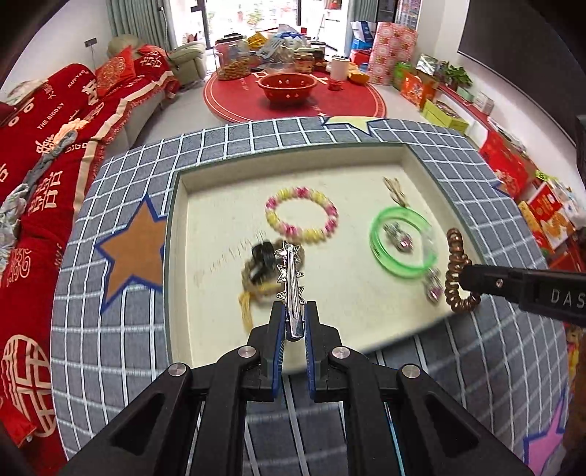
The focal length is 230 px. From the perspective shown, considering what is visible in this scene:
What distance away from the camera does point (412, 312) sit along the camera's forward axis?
0.18 metres

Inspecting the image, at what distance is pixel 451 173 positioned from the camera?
280 mm

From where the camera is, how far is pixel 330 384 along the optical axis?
0.07 m

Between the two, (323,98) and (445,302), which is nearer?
(445,302)

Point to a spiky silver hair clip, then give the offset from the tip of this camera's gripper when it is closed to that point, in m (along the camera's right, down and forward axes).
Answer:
(290, 282), offset (-0.003, -0.015, 0.006)

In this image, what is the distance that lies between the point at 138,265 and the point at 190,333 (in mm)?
101

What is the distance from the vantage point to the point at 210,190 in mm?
244

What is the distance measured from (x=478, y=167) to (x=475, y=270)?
331mm

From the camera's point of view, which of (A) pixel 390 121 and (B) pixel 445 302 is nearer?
(B) pixel 445 302

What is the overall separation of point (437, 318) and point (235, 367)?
0.19 m

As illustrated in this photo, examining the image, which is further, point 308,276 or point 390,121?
point 390,121

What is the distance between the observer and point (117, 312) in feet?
0.57

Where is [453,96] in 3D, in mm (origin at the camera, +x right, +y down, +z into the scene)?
(1348, -1313, 1227)

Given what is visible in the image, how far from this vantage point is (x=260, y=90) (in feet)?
2.17

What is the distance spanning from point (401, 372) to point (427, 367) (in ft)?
0.44

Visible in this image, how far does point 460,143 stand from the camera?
1.086 ft

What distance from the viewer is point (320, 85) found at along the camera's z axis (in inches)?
26.91

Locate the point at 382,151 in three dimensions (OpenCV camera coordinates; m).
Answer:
(0.111, -0.128, 0.255)
